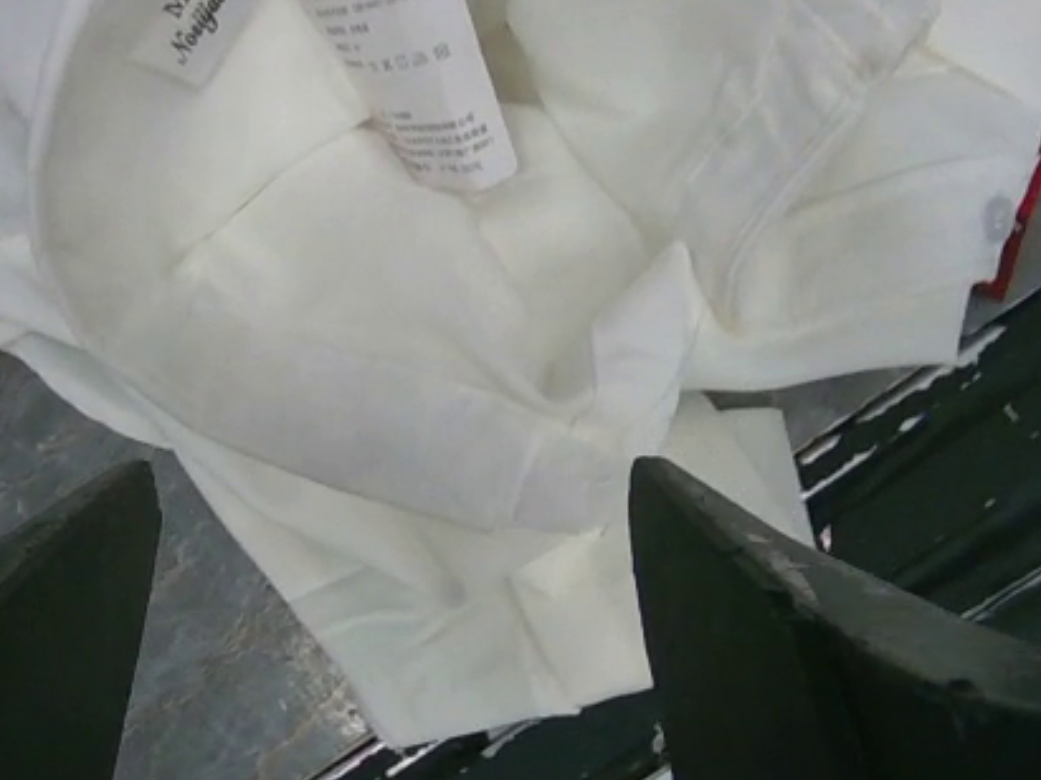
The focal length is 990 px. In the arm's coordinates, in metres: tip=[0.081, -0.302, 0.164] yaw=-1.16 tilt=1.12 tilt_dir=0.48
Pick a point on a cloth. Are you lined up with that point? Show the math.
Cloth: pixel (414, 383)
Spot straight below the gripper: (432, 515)
Gap right in the picture ≈ -0.004 m
Gap up in the picture ≈ 0.030 m
Picture right, in the arm's axes = (cos(yaw), sin(yaw)) = (cos(-1.16), sin(-1.16)) = (0.399, -0.917)
Picture up, in the arm's axes = (-sin(yaw), cos(yaw)) = (0.917, 0.399)
Move = gap right · picture right + gap up · picture up = -0.004 · (0.399, -0.917) + 0.030 · (0.917, 0.399) = (0.026, 0.016) m
New position = tip + move = (0.081, -0.302) + (0.026, 0.016) = (0.107, -0.286) m
Distance to move = √(0.026² + 0.016²) = 0.031 m
Lined up (within 0.02 m)? 0.031 ≥ 0.02, so no
